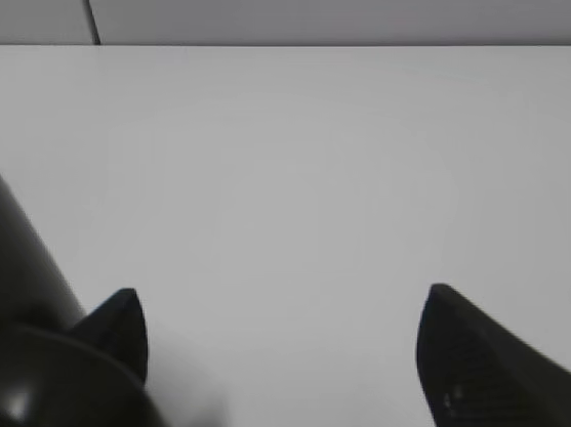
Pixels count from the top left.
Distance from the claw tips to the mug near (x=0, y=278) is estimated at 62 mm.
